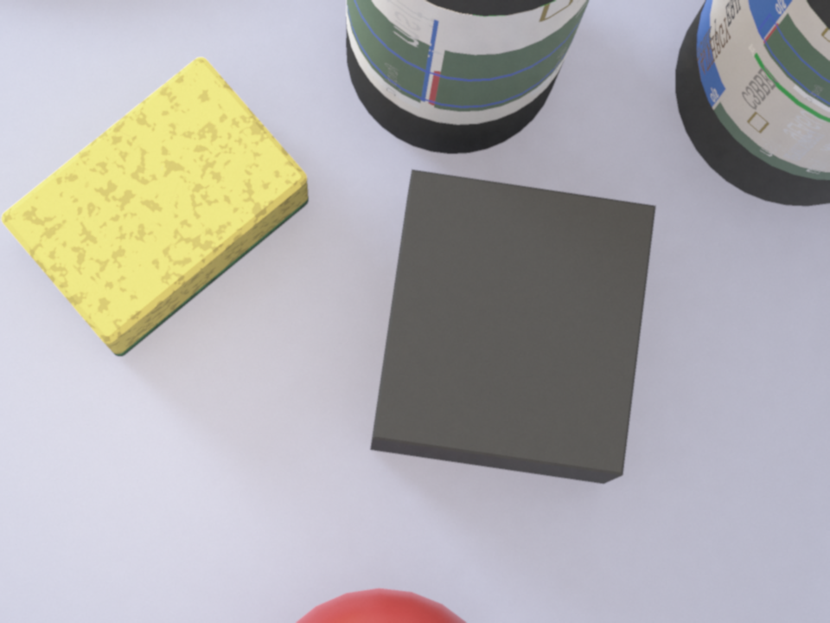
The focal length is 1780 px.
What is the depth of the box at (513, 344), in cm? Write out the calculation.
Physical size ≈ 9.3 cm
Opposite edges: (495, 467), (536, 188)
Apparent size = √((536 − 495)² + (467 − 188)²) = 282 px
Depth = focal length × physical size / apparent size = 1780 × 9.3 / 282 = 58.7 cm
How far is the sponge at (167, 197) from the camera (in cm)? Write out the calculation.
Physical size ≈ 8.6 cm
Opposite edges: (58, 288), (260, 121)
Apparent size = √((260 − 58)² + (288 − 121)²) = 262 px
Depth = focal length × physical size / apparent size = 1780 × 8.6 / 262 = 58.4 cm
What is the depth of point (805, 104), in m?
0.529
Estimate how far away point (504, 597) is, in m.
0.604
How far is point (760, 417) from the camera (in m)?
0.618
